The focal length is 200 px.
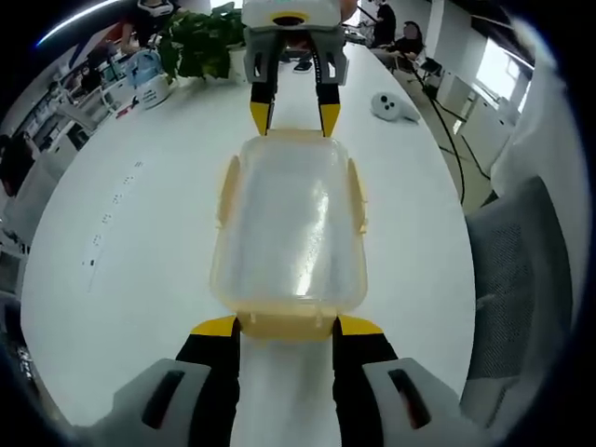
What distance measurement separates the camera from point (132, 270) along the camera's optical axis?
19.2 centimetres

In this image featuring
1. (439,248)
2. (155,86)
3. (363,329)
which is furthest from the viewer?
(155,86)

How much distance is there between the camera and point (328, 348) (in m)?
0.163

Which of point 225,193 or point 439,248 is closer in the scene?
point 225,193

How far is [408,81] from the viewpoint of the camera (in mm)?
2661

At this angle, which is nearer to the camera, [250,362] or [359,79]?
[250,362]

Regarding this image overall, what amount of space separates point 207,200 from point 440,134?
2712 mm

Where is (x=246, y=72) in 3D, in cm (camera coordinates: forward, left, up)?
(14.8, 4.8, 15.2)

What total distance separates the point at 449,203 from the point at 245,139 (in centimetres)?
36.0

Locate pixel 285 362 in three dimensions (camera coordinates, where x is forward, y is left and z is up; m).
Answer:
(0.156, 0.008, -0.132)

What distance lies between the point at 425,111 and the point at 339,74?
10.038 feet

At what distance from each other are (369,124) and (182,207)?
36.5 centimetres

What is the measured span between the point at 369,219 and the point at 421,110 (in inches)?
117.56

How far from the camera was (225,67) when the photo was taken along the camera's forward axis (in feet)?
1.226

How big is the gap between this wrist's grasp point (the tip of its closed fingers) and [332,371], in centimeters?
10.3

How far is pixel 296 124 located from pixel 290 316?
0.322 meters

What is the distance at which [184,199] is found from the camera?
24.4cm

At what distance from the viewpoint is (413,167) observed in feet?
0.931

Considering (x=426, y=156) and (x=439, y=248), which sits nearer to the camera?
(x=439, y=248)

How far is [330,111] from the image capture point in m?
0.174

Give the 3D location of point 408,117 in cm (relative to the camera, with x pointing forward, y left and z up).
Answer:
(35.8, -27.1, 25.5)

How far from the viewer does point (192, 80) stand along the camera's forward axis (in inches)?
19.97

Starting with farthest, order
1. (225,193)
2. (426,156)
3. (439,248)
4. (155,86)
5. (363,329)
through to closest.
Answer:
(155,86) > (426,156) > (439,248) > (225,193) > (363,329)

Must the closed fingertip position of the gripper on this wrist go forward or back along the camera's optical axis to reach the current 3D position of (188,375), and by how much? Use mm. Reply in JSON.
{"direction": "back", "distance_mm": 78}

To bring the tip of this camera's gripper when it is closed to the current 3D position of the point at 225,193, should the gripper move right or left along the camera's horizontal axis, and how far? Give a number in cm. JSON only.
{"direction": "left", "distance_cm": 5.2}

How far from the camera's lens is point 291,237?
208 millimetres

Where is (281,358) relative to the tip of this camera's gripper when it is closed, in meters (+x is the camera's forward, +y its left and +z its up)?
(0.034, 0.009, -0.077)
